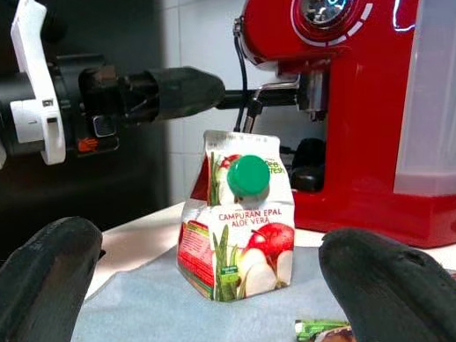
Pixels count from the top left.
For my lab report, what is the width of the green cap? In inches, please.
around 1.2 inches
